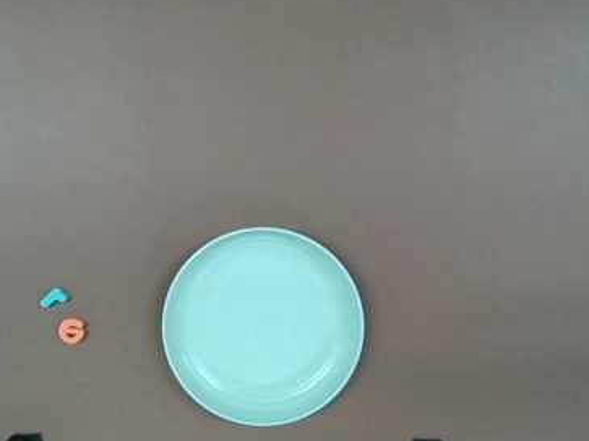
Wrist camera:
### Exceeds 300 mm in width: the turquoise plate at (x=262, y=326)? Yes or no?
no

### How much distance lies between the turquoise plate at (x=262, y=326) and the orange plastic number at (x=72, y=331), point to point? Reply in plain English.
Measured point to point, the turquoise plate at (x=262, y=326) and the orange plastic number at (x=72, y=331) are 193 mm apart.

